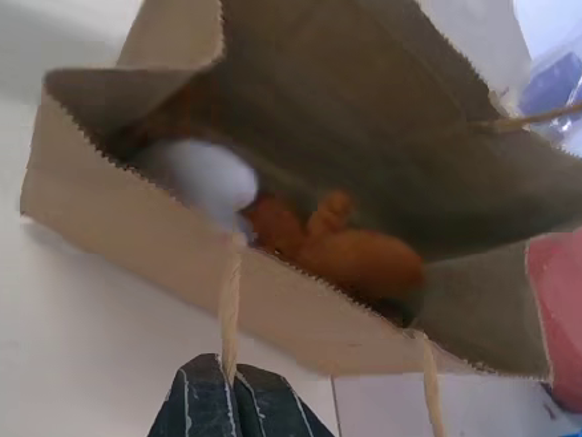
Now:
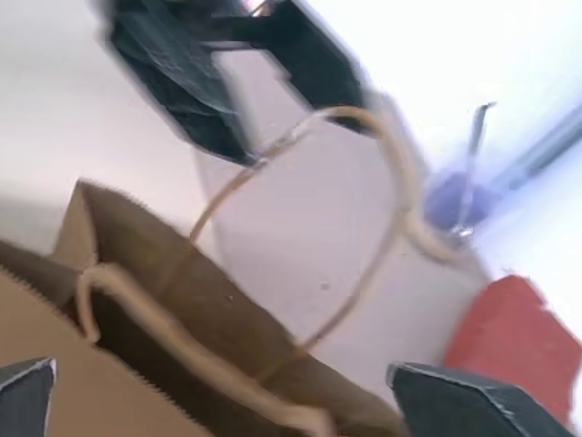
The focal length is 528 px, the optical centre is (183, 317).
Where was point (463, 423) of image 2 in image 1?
on the gripper
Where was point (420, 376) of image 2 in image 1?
on the gripper
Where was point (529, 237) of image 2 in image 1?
out of view
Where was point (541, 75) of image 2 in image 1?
out of view
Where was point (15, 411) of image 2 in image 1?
on the gripper
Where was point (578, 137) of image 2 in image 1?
out of view
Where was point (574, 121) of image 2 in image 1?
out of view
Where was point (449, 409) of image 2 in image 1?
on the gripper
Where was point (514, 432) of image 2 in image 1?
on the gripper
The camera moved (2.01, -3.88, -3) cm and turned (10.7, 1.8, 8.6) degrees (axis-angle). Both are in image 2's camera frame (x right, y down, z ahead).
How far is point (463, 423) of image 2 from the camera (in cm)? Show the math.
Match in image 1: it moves with the camera, so can't triangulate
Depth ≈ 8.0 cm
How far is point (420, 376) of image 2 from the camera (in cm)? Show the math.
Match in image 1: it moves with the camera, so can't triangulate
Depth ≈ 9.3 cm
